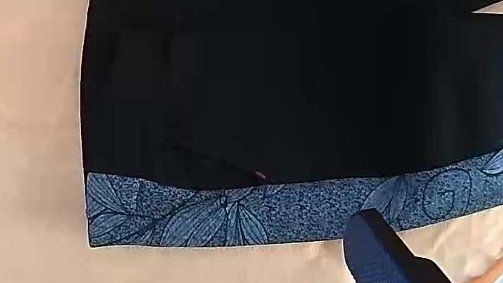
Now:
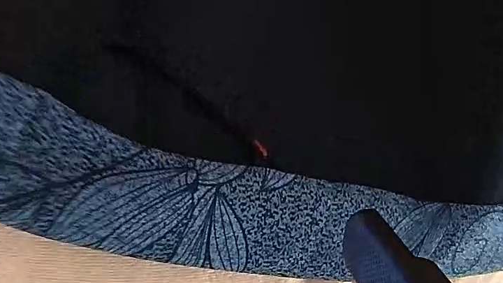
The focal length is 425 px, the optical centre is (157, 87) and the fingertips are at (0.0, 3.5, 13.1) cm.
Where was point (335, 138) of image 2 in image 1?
[306, 156]
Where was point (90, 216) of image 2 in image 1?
[177, 230]
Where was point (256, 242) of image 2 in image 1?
[268, 225]
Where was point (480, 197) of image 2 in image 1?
[430, 163]
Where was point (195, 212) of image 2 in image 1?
[229, 217]
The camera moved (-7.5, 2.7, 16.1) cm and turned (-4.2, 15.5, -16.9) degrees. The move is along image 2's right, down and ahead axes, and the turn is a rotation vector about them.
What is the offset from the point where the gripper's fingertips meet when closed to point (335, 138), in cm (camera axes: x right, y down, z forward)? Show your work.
Same point in image 1: (306, 156)
Lens distortion: large, but it mostly cancels out here
Corrected for the turn = (306, 156) rotated by (4.2, -15.5, 16.9) degrees = (166, 144)
Parallax in x = 166 − 335 = -169 px
Pixels from centre = 166 − 157 = 9 px
Depth = (focal length × move right − pixels from centre × move ahead) ÷ parallax = (425 × (-7.5) − 9 × 16.1) ÷ (-169) = (-3187.5 − 144.9) ÷ (-169) = -3332.4 ÷ (-169) = 19.7 cm
Right of the camera ≈ 8.9 cm
Down from the camera ≈ 2.6 cm
From the fingertips = (right, down, depth) − fingertips = (8.9, 2.6, 19.7) − (0.0, 3.5, 13.1) = (8.9, -0.9, 6.6) cm
Between the fingers? no
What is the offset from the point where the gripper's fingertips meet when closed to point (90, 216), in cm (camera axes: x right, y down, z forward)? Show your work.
Same point in image 1: (177, 230)
Lens distortion: small
Corrected for the turn = (177, 230) rotated by (4.2, -15.5, 16.9) degrees = (24, 183)
Parallax in x = 24 − 90 = -66 px
Pixels from centre = 24 − 157 = -133 px
Depth = (focal length × move right − pixels from centre × move ahead) ÷ parallax = (425 × (-7.5) − (-133) × 16.1) ÷ (-66) = (-3187.5 − (-2141.3)) ÷ (-66) = -1046.2 ÷ (-66) = 15.9 cm
Right of the camera ≈ -2.6 cm
Down from the camera ≈ 5.0 cm
From the fingertips = (right, down, depth) − fingertips = (-2.6, 5.0, 15.9) − (0.0, 3.5, 13.1) = (-2.6, 1.5, 2.8) cm
Between the fingers? no
